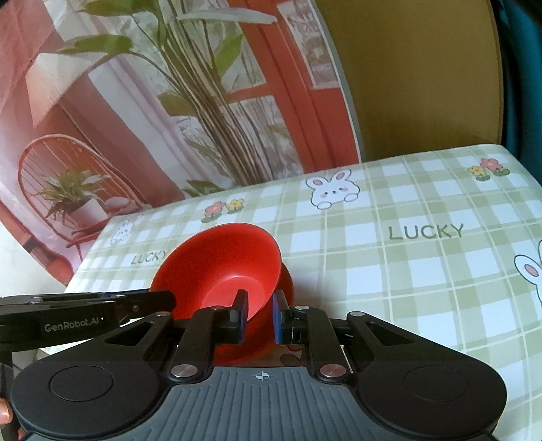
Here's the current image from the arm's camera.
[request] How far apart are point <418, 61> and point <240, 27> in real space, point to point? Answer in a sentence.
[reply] The vector from point <418, 61> to point <240, 27> has a length of 10.8 in.
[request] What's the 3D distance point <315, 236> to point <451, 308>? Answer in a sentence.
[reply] A straight line from point <315, 236> to point <451, 308> would be 7.0 in long.
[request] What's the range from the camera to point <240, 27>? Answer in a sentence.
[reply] Point <240, 27> has a depth from the camera of 10.7 in.
